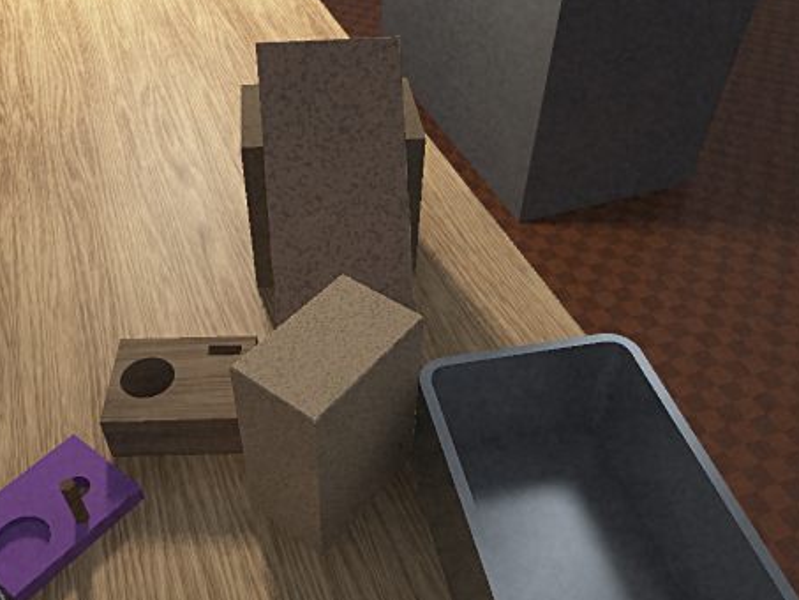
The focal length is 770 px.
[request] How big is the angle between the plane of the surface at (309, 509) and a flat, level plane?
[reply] 90 deg.
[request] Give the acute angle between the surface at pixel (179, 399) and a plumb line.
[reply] 90 deg.
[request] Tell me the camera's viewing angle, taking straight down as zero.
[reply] 47 deg.
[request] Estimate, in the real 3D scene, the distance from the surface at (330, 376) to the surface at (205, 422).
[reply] 10.9 centimetres.
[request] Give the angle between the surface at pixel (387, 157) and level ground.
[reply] 50 deg.
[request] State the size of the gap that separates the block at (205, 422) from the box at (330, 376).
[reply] 2.1 centimetres.
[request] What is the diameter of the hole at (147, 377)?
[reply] 2.9 centimetres.
